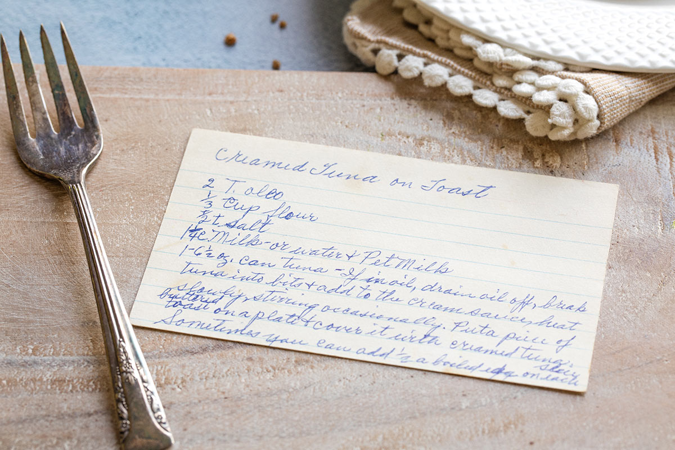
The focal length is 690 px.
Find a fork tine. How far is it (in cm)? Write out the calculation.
Pixel: (78, 84)
Edge pixels: (61, 22), (94, 129)
Apparent span = sqrt((94 - 61)^2 + (129 - 22)^2) = 112 px
Actual span ≈ 3.4 cm
Distance from the camera = focal length * actual span / apparent span = 690 * 3.4 / 112 = 20.9 cm
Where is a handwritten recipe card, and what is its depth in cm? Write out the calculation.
Pixel: (381, 257)
Edge pixels: (161, 234), (600, 284)
Apparent span = sqrt((600 - 161)^2 + (284 - 234)^2) = 442 px
Actual span ≈ 12.6 cm
Distance from the camera = focal length * actual span / apparent span = 690 * 12.6 / 442 = 19.7 cm
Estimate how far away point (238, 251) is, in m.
0.199
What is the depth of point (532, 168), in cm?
20.7
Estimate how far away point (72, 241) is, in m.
0.200
